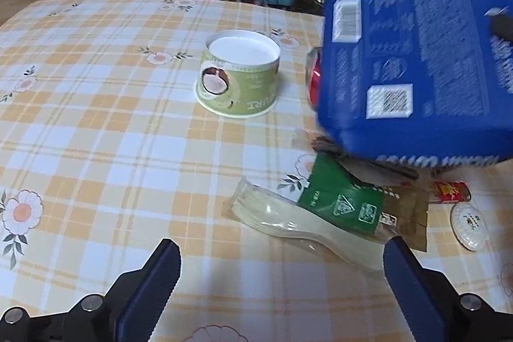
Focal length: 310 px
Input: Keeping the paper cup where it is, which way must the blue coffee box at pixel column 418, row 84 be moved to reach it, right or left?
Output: left
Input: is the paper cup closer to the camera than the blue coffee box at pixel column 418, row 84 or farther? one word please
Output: farther
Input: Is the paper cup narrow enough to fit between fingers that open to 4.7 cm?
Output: no
